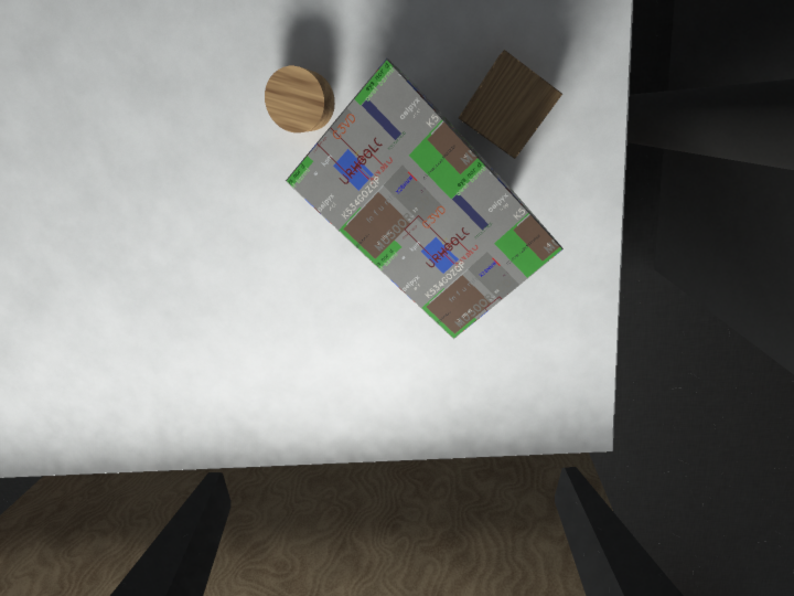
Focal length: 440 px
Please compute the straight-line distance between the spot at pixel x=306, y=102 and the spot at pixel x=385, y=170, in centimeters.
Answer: Roughly 20 cm
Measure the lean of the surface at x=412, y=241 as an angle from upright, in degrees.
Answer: Roughly 90°
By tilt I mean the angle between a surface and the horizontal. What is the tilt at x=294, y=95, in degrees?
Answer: Roughly 0°
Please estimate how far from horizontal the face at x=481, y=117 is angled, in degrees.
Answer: Roughly 0°
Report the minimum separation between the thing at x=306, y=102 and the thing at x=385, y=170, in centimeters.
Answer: Roughly 4 cm
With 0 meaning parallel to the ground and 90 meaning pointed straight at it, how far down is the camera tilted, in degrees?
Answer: Roughly 66°
